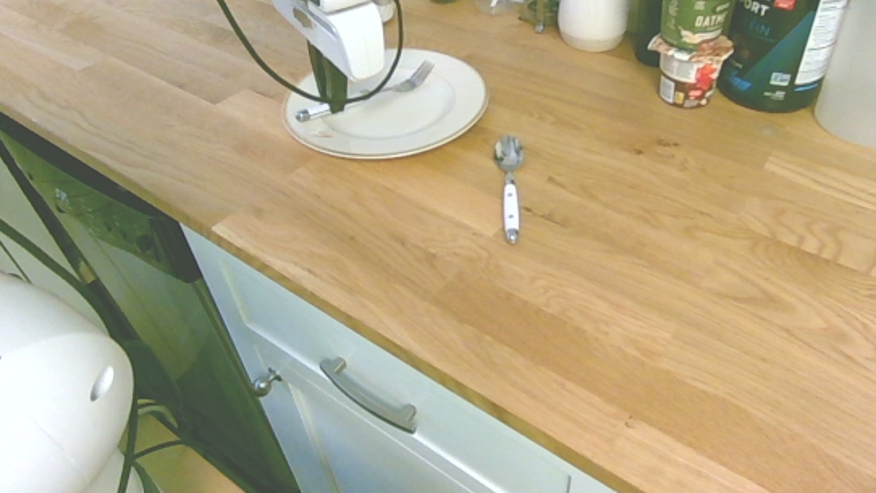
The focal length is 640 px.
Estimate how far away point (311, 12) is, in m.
0.670
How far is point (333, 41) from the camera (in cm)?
64.8
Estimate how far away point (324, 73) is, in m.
0.730
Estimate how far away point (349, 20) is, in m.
0.613
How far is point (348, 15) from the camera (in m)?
0.613
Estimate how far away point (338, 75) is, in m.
0.729
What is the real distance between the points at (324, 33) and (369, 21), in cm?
6.5
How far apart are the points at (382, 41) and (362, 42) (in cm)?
2.2
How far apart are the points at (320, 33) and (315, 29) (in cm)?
1.1
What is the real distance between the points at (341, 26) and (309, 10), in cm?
8.7
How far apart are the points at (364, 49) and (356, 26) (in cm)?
2.5
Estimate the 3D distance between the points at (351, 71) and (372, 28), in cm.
4.9
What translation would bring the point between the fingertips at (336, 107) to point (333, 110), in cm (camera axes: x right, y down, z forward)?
-0.1, 0.5, -1.2
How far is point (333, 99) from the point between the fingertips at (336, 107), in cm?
2.7
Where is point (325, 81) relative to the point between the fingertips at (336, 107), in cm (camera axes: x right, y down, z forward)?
-0.2, -2.6, -4.2
